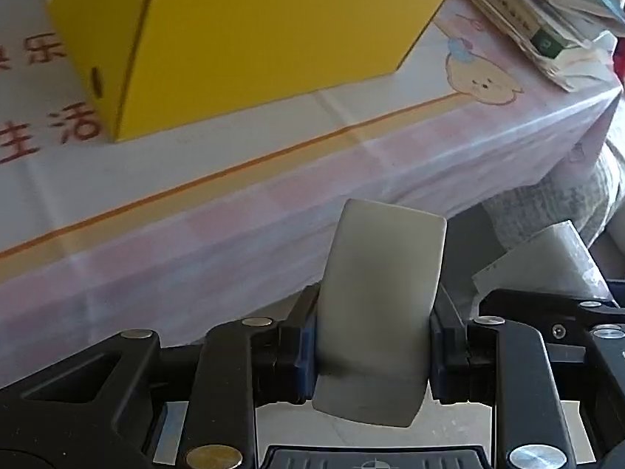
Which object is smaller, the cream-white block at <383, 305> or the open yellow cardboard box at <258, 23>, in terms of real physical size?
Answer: The cream-white block
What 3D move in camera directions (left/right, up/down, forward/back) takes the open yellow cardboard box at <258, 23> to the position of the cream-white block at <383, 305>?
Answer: Right by 6.2 cm, down by 10.3 cm, back by 14.6 cm
